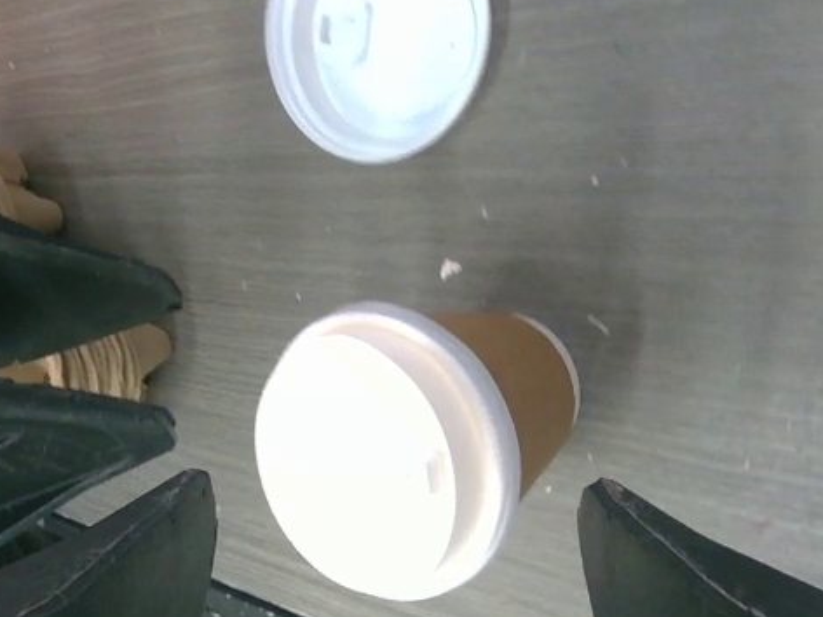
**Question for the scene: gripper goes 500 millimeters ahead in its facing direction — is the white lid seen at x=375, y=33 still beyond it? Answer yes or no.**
no

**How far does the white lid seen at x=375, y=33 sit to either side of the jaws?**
10 millimeters left

